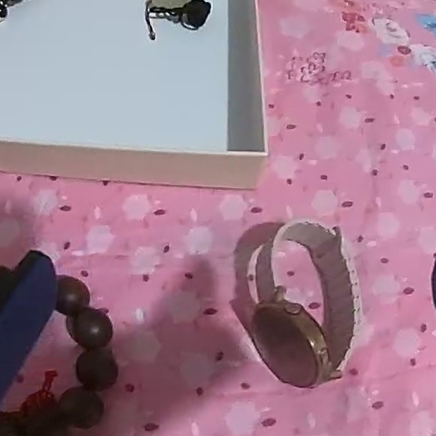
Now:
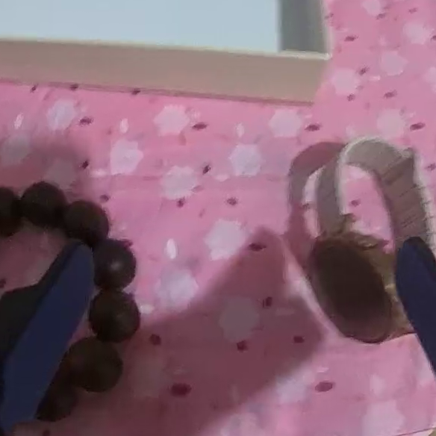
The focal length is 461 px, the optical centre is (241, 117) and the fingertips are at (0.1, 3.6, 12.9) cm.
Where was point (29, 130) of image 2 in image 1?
[17, 215]
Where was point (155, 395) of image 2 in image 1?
[131, 431]
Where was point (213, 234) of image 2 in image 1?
[174, 302]
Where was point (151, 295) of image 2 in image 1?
[125, 352]
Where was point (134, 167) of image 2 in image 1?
[107, 248]
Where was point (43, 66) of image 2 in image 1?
[26, 161]
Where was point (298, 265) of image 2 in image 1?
[243, 326]
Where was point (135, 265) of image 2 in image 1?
[111, 329]
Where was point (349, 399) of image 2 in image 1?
[289, 432]
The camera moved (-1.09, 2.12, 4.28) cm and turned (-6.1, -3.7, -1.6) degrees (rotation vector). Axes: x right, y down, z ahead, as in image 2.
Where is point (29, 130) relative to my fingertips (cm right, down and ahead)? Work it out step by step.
In image 1: (17, 215)
Lens distortion: too large to triangulate
Estimated depth ≈ 20.9 cm
Right of the camera ≈ -10.4 cm
Down from the camera ≈ 0.7 cm
From the fingertips = (right, down, depth) - fingertips = (-10.4, 0.7, 20.9) - (0.1, 3.6, 12.9) = (-10.5, -2.9, 8.0) cm
Between the fingers? no
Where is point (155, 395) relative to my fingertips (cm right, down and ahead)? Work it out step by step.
In image 1: (131, 431)
Lens distortion: too large to triangulate
Estimated depth ≈ 14.6 cm
Right of the camera ≈ -3.2 cm
Down from the camera ≈ 10.3 cm
From the fingertips = (right, down, depth) - fingertips = (-3.2, 10.3, 14.6) - (0.1, 3.6, 12.9) = (-3.3, 6.7, 1.7) cm
Between the fingers? no
